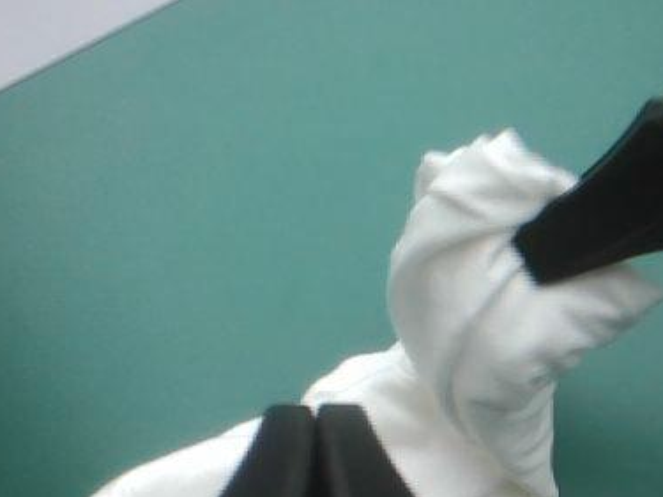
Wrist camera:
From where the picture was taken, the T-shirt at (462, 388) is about 380 mm away.
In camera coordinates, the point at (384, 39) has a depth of 634 mm.
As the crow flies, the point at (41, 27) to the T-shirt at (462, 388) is 1611 mm.
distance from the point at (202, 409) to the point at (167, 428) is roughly 22 mm
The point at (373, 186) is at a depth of 574 mm.
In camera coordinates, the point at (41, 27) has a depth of 1765 mm.
